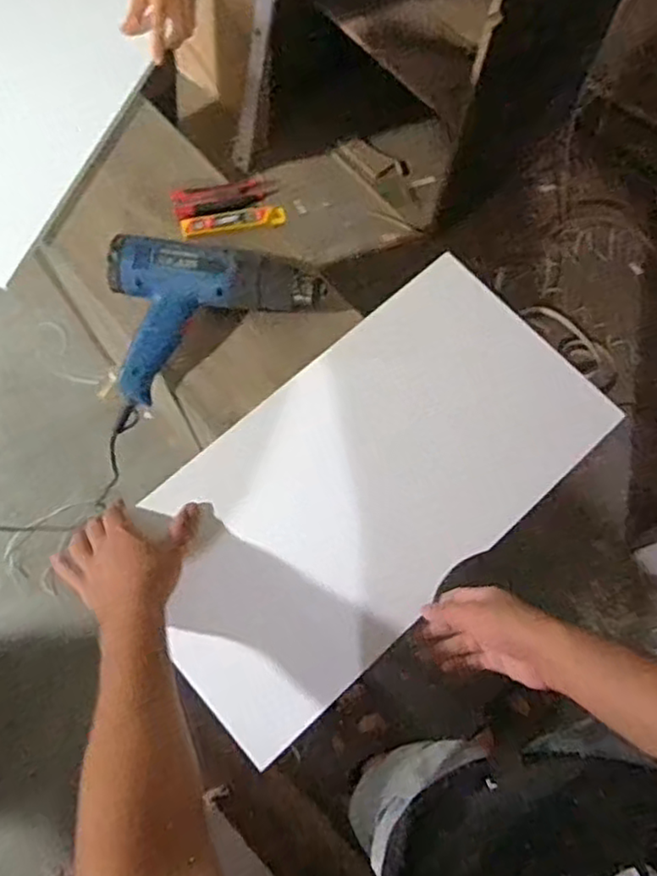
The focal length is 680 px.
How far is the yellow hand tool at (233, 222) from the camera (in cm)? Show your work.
Edges: (179, 228), (287, 215)
Physical size parallel to the image plane: about 13.7 cm
Size in pixels = sqrt((287 - 179)^2 + (228 - 215)^2) = 109 px
Depth = focal length * physical size / size in pixels = 680 * 13.7 / 109 = 85.5 cm
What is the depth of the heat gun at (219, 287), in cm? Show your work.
Edges: (109, 287), (326, 287)
Physical size parallel to the image plane: about 25.0 cm
Size in pixels = 326 - 109 = 217 px
Depth = focal length * physical size / size in pixels = 680 * 25.0 / 217 = 78.3 cm
